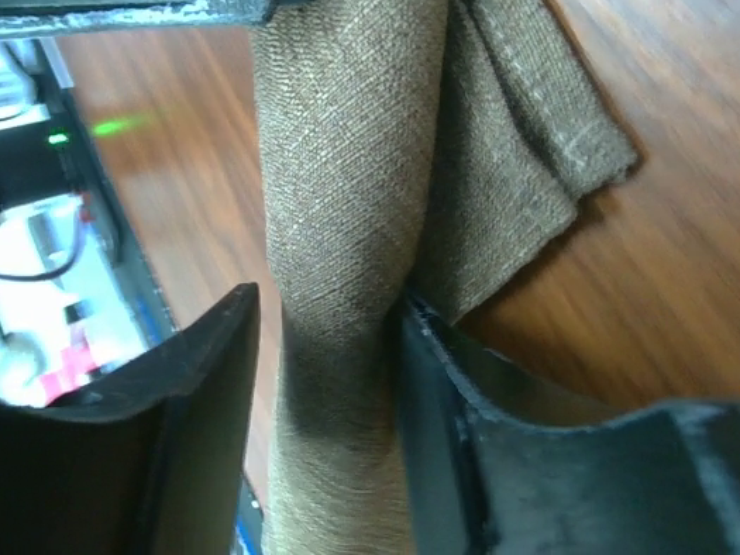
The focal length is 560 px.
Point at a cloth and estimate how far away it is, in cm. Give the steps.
Pixel: (433, 145)
Opposite edges: (267, 218), (576, 209)
Span in the image = sqrt((576 - 267)**2 + (218 - 209)**2) = 309 px
Actual span ~ 6.4 cm
Depth = focal length * actual span / span in the image = 560 * 6.4 / 309 = 11.6 cm
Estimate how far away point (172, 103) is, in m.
0.253
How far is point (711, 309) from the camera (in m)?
0.085
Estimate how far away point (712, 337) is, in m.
0.086
